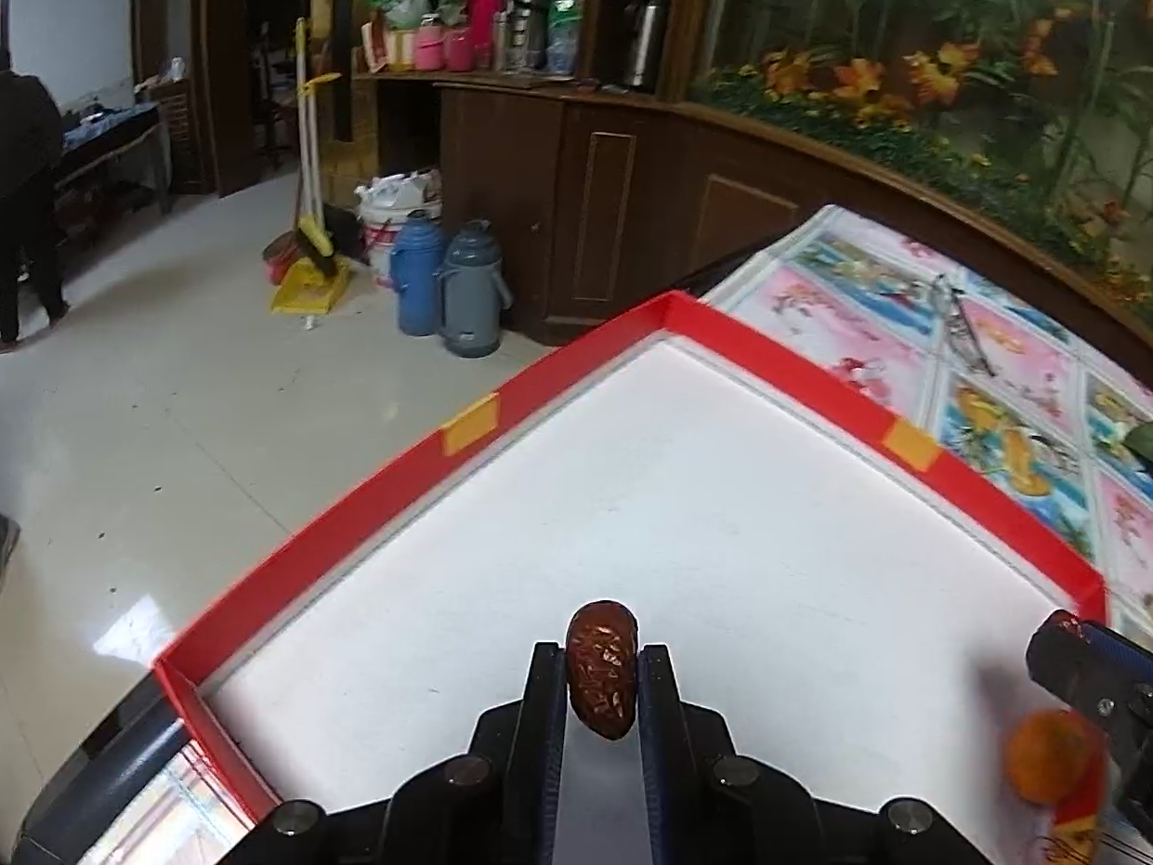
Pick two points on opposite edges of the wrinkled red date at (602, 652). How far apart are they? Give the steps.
Actual span: about 2.8 cm
Opposite edges: (602, 600), (602, 736)
Span in the image = 736 - 600 = 136 px
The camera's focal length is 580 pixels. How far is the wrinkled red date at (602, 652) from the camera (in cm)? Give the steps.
Depth = focal length * actual span / span in the image = 580 * 2.8 / 136 = 11.9 cm
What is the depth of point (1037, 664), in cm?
13.1
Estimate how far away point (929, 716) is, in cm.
16.0
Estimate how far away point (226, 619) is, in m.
0.12
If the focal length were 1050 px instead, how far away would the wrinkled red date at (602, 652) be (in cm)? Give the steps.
Depth = focal length * actual span / span in the image = 1050 * 2.8 / 136 = 21.6 cm
